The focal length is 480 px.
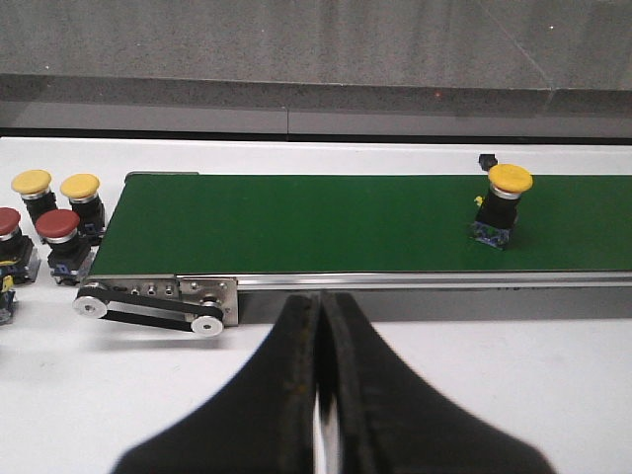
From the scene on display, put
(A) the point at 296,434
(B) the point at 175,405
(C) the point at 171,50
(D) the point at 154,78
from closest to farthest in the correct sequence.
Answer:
(A) the point at 296,434
(B) the point at 175,405
(D) the point at 154,78
(C) the point at 171,50

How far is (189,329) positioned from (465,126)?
1.631 feet

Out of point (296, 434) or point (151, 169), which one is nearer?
point (296, 434)

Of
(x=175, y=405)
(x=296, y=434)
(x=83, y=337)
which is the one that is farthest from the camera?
(x=83, y=337)

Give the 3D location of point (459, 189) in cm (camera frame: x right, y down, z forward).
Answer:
(15.8, -2.9, 53.6)

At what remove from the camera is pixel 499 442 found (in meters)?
0.061

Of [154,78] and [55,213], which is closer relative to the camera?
[55,213]

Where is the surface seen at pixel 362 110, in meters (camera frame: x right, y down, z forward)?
(0.066, -0.150, 0.694)

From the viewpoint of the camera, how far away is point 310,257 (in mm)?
449

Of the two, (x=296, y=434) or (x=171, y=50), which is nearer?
(x=296, y=434)

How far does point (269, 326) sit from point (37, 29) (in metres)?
0.625

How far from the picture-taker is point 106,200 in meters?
0.602

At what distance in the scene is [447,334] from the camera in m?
0.475

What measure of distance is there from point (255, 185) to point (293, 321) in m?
0.433

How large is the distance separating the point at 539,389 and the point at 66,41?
2.502 ft

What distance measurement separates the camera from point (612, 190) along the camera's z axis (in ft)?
1.765

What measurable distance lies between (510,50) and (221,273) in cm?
60.5

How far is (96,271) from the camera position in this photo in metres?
0.423

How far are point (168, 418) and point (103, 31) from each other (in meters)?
0.619

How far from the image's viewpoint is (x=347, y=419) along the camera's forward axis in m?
0.070

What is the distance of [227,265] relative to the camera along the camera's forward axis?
1.431 ft

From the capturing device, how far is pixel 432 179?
21.59 inches

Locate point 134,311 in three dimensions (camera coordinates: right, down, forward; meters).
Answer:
(-0.158, 0.084, 0.422)
